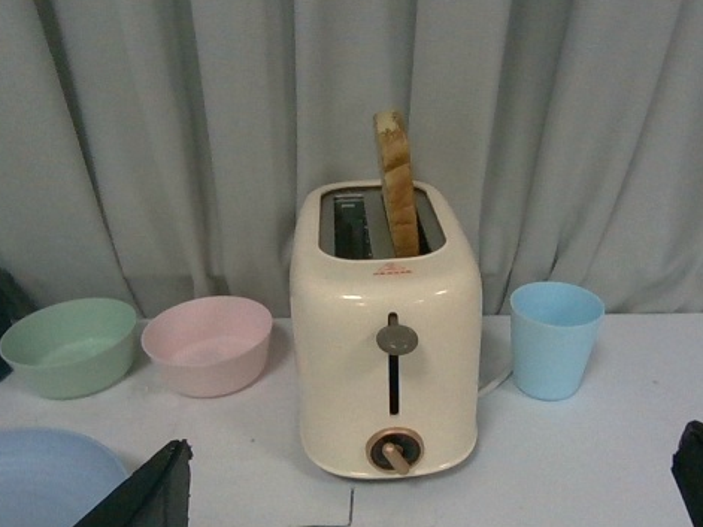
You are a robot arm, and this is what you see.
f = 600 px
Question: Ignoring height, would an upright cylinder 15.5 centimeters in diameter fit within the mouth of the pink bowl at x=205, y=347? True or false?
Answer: False

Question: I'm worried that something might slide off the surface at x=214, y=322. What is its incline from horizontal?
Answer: 71°

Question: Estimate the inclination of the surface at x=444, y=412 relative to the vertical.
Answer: 4°

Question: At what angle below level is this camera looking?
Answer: 25°

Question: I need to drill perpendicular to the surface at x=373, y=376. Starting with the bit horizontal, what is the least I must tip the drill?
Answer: 2°

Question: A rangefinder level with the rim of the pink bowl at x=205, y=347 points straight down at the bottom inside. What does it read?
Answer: 4.2 centimeters

